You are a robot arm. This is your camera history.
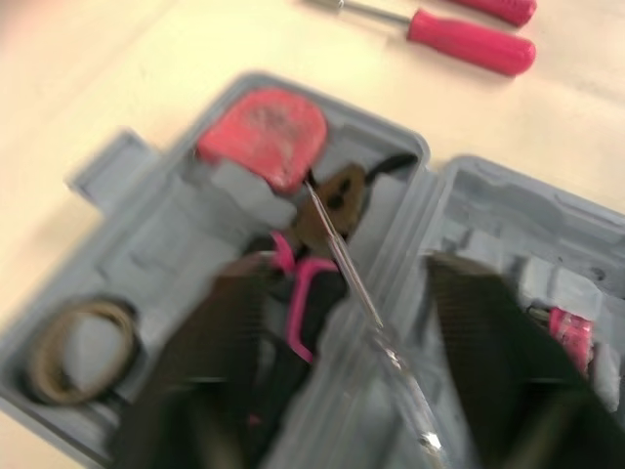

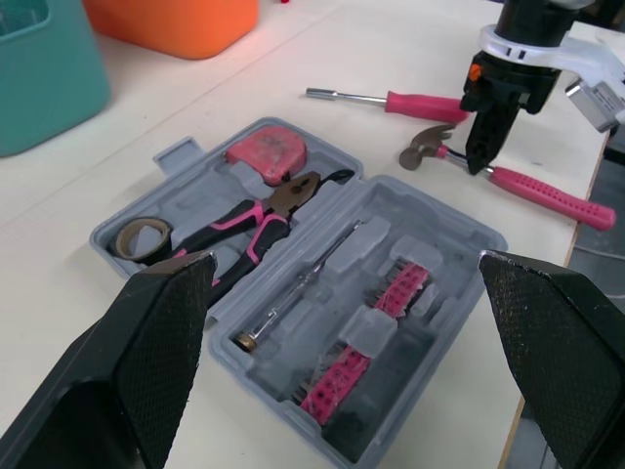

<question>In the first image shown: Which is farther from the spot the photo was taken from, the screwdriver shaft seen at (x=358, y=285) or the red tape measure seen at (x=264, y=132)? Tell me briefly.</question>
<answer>the red tape measure</answer>
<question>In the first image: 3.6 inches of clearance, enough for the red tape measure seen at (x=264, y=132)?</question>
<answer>Yes.</answer>
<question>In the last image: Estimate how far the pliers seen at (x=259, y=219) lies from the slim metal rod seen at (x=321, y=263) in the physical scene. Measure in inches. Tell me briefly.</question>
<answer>My estimate is 2.4 inches.</answer>
